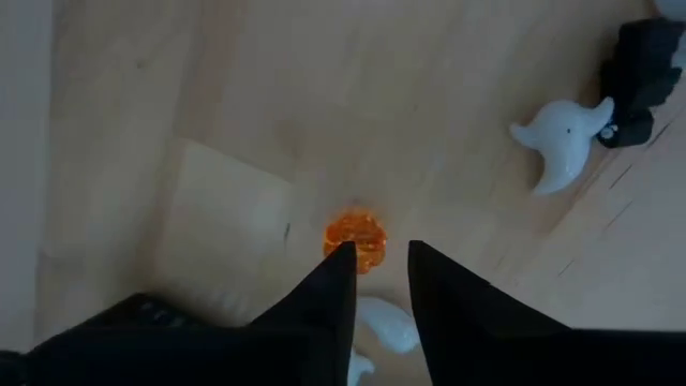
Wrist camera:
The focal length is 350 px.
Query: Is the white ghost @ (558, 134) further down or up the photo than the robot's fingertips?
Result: up
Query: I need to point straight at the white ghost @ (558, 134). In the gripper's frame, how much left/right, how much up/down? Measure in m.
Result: right: 0.055 m, up: 0.035 m
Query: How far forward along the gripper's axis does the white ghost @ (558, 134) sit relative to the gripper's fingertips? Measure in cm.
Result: 1.1 cm
